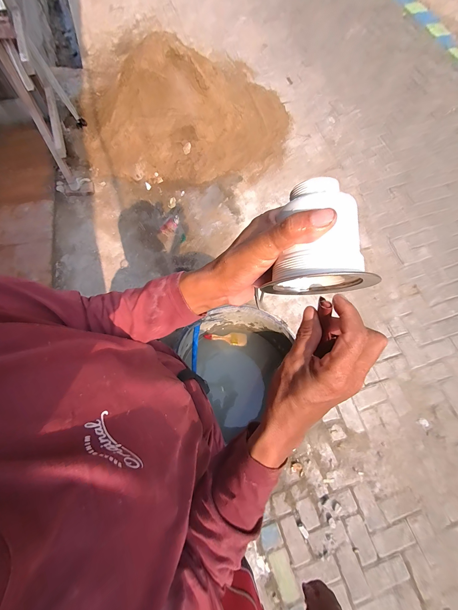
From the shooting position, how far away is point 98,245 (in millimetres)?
1642

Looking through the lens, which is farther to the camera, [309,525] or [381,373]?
[381,373]

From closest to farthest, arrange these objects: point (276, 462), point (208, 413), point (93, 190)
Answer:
point (276, 462)
point (208, 413)
point (93, 190)

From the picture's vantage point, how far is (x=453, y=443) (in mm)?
1443

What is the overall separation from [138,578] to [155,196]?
85.90 inches

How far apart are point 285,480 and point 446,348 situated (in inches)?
50.87

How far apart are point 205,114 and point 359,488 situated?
8.623 ft

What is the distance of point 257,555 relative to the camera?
109.7cm

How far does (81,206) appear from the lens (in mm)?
1739

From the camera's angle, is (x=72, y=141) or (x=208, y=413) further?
(x=72, y=141)

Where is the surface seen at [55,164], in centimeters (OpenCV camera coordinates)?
(-129.3, -101.5, 179.1)

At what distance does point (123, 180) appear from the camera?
1.94 meters

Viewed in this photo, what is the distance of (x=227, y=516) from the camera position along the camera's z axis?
263 millimetres

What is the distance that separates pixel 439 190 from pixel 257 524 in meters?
2.63

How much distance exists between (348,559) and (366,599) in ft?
0.49

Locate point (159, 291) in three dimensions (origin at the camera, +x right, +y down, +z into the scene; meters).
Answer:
(-0.086, -0.014, 0.293)

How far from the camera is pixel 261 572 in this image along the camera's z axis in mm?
1055

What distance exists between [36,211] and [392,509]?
2.83 m

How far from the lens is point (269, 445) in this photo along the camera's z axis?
0.26 m

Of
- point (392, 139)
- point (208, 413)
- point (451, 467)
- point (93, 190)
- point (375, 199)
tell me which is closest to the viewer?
point (208, 413)

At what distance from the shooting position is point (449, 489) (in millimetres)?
1346

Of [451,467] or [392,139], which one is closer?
[451,467]

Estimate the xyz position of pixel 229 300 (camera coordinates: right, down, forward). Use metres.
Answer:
(-0.003, -0.004, 0.286)
